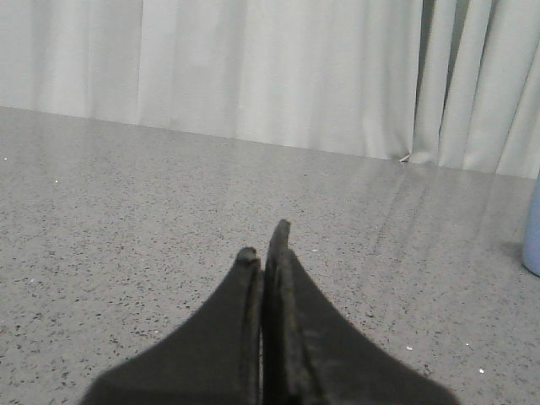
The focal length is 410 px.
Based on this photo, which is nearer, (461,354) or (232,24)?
(461,354)

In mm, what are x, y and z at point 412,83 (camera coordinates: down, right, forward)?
(-181, 254, 747)

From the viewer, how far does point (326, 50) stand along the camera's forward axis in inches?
29.06

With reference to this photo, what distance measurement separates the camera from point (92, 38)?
0.72 meters

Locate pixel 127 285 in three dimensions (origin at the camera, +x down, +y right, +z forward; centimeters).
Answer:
(7.1, -10.0, 29.0)

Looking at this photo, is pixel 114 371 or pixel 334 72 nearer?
pixel 114 371

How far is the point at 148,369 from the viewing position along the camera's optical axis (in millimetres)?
60

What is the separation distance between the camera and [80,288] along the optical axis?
27.9 centimetres

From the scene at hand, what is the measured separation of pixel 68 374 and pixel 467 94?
77.8 centimetres

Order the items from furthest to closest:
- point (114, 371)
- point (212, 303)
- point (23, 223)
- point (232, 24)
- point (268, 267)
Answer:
point (232, 24), point (23, 223), point (268, 267), point (212, 303), point (114, 371)

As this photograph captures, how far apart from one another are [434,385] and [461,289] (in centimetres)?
32.7

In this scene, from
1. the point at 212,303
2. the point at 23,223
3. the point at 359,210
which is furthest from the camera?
the point at 359,210

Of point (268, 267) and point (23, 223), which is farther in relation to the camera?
point (23, 223)

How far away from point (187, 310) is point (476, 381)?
18.2 centimetres

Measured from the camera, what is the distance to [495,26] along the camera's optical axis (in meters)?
0.74

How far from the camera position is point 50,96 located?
0.75 m

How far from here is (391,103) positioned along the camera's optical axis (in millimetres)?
770

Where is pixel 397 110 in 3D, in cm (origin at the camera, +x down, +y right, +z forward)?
(-13.7, 23.6, 77.1)

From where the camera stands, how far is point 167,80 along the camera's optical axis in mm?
746

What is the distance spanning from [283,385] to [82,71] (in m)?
0.78

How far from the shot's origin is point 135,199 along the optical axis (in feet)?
1.44

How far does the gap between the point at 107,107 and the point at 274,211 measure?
456mm

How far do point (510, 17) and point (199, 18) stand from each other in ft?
1.77
